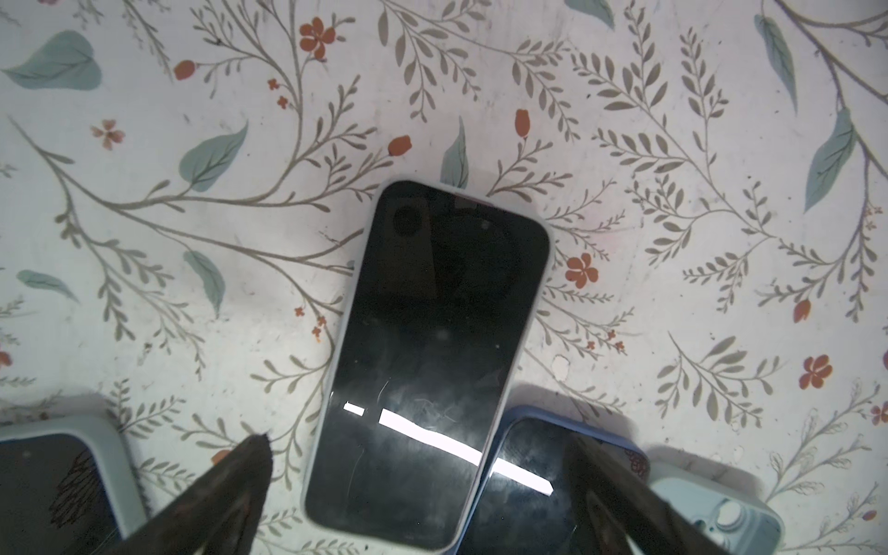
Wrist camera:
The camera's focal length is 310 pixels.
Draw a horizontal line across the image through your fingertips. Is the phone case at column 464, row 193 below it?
No
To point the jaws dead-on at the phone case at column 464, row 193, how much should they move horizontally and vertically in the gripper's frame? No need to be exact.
Right: 2 cm and up: 6 cm
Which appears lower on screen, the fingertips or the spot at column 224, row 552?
The spot at column 224, row 552
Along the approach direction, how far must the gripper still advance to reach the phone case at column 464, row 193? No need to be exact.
6 cm
